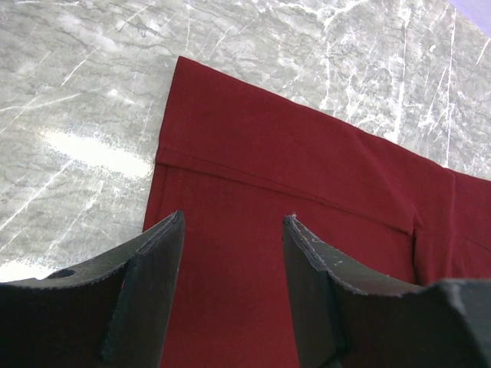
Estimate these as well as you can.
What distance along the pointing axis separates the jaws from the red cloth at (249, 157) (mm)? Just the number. 141
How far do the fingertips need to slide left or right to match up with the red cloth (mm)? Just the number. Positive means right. 10
